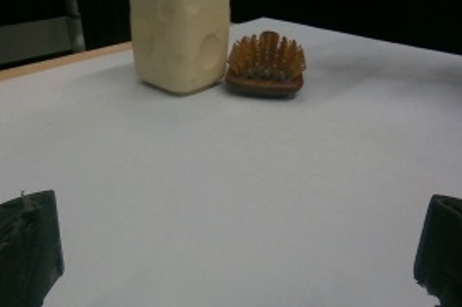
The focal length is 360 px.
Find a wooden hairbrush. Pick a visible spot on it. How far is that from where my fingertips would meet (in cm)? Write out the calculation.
Where the fingertips would meet: pixel (235, 216), depth ≈ 11.4 cm
Wooden hairbrush: pixel (266, 57), depth ≈ 39.0 cm
Ahead = object depth − fingertip depth = 39.0 − 11.4 = 27.6 cm
Right of the fingertips ≈ 5.8 cm
Down from the fingertips ≈ -15.5 cm
Straight-line distance = √(ahead² + right² + down²) = √(27.6² + 5.8² + (-15.5)²) = 32.2 cm
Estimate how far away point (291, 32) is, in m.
0.61
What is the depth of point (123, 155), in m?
0.28
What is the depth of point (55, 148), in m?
0.28
